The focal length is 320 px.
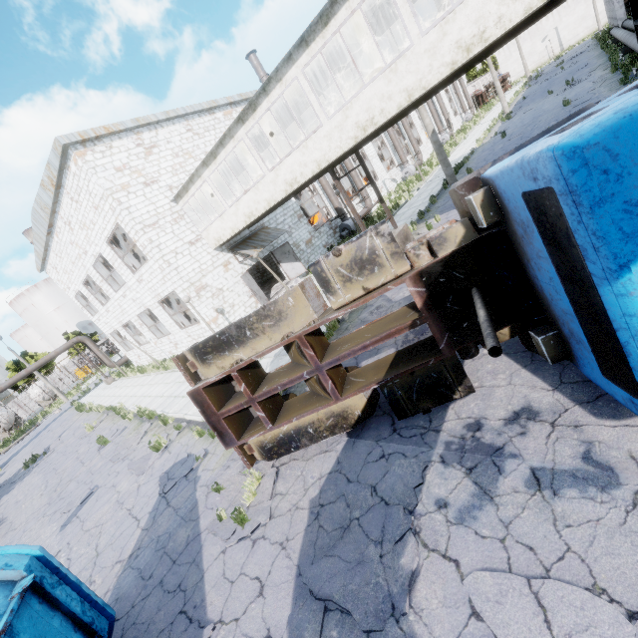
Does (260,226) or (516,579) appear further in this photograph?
(260,226)

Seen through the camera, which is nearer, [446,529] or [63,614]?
[446,529]

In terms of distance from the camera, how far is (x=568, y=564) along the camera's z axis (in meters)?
2.95

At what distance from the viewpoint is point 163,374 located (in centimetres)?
2052

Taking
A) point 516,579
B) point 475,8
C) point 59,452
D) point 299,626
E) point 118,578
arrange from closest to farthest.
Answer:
point 516,579
point 299,626
point 118,578
point 475,8
point 59,452

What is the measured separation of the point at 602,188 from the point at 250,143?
11914 millimetres

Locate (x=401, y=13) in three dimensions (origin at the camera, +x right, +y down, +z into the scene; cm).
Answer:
(193, -718, 750)

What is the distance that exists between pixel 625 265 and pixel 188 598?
699 cm

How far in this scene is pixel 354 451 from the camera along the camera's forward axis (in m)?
5.64

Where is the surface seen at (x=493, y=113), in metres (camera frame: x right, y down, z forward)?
(21.77, -25.61, 39.69)

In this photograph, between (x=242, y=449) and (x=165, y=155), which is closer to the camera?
(x=242, y=449)

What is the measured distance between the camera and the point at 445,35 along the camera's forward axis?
24.0ft

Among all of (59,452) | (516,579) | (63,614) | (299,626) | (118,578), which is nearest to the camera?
(516,579)

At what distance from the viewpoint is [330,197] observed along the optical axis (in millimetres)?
22969

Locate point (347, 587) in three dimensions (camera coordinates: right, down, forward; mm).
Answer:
(336, 3173, 3768)

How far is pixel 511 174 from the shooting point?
3143 mm

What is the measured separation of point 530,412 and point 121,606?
7620mm

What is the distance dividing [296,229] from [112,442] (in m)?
15.7

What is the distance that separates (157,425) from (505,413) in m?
12.8

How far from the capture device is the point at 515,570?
3123 millimetres

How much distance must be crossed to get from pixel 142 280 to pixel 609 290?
19531mm

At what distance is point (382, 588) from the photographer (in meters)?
3.64

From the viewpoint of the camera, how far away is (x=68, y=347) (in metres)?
29.3
